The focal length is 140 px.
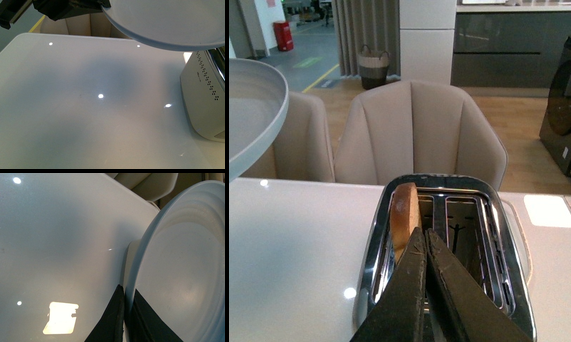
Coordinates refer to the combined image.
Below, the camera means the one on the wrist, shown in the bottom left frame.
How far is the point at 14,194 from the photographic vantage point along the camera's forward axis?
13.08 inches

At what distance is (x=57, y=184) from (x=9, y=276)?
272mm

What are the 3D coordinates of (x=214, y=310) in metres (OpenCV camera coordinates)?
(0.134, 0.070, 0.181)

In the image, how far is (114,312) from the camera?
0.07 m

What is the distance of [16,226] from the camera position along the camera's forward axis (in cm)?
32.5

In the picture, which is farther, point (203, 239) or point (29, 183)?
point (29, 183)

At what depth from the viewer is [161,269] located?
0.414 ft

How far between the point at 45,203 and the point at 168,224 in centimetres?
35.1

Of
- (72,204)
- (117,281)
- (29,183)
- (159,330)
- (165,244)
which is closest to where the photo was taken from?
(159,330)

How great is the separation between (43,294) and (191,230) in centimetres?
33.8

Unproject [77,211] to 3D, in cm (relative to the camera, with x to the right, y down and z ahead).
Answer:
(-10.4, -13.5, 41.8)

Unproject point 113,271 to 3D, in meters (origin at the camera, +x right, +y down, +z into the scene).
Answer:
(0.003, 0.047, 0.461)

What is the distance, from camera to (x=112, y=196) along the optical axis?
1.632 feet

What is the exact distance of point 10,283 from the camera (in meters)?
0.30

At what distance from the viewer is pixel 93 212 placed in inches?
17.58

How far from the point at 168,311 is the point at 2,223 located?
37.0 cm

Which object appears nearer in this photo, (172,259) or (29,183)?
(172,259)

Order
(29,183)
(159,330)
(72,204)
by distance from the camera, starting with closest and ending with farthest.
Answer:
(159,330) < (29,183) < (72,204)

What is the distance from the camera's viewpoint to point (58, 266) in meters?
0.37

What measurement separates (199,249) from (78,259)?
31.2 cm

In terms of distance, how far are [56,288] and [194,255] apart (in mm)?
321

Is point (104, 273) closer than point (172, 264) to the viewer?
No

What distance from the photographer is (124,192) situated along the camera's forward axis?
0.53 metres
